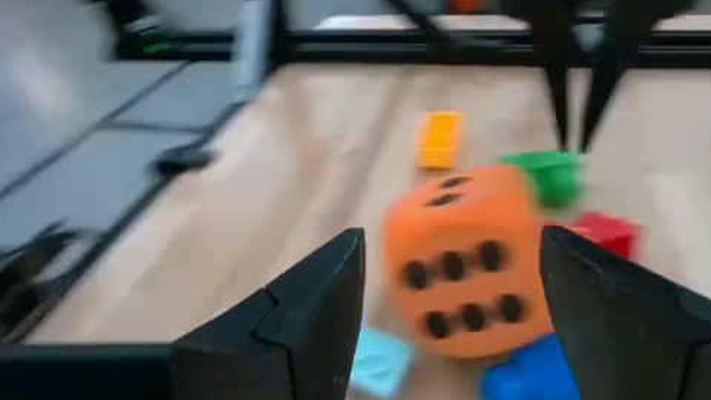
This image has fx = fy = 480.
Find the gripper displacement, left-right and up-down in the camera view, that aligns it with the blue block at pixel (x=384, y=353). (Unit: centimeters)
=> left 2.2, down 13.9
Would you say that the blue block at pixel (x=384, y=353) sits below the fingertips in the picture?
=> yes
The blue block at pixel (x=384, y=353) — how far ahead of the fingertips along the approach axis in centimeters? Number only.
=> 11.8
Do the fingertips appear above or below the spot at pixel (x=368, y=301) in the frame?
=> above
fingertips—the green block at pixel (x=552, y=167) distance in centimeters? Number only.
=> 27.4
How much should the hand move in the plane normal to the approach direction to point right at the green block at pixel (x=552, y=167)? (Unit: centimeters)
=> right 10.1, down 7.5
